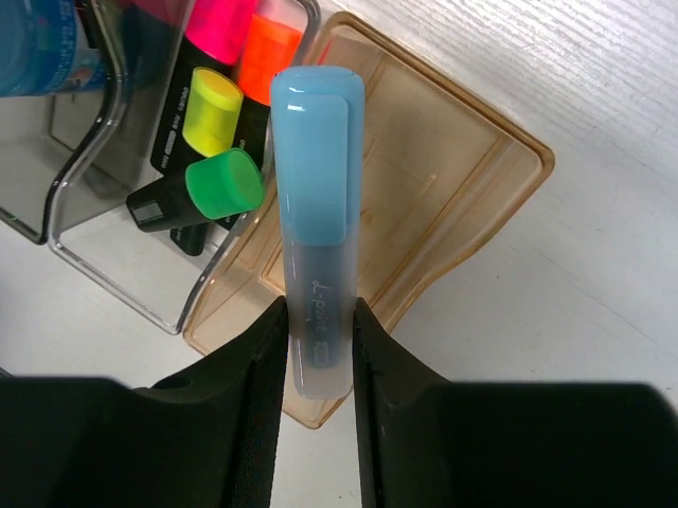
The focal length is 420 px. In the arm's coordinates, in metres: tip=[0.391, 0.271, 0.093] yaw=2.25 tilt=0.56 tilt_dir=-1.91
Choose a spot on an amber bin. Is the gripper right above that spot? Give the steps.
Amber bin: at (450, 168)
Going straight down, the gripper lands at: (321, 306)
Error right in the picture ≈ 0.034 m
Error up in the picture ≈ 0.038 m
Picture right, in the arm's axes = (cos(yaw), sin(yaw)) = (cos(2.25), sin(2.25)) = (-0.628, 0.778)
Picture up, in the arm's axes = (-sin(yaw), cos(yaw)) = (-0.778, -0.628)
Move = error right × picture right + error up × picture up = 0.034 × (-0.628, 0.778) + 0.038 × (-0.778, -0.628) = (-0.051, 0.003) m
Goal = tip + move = (0.391, 0.271) + (-0.051, 0.003) = (0.340, 0.274) m
Length of the move = √((-0.051)² + 0.003²) = 0.051 m
Lined up (within 0.02 m)? 0.051 ≥ 0.02, so no
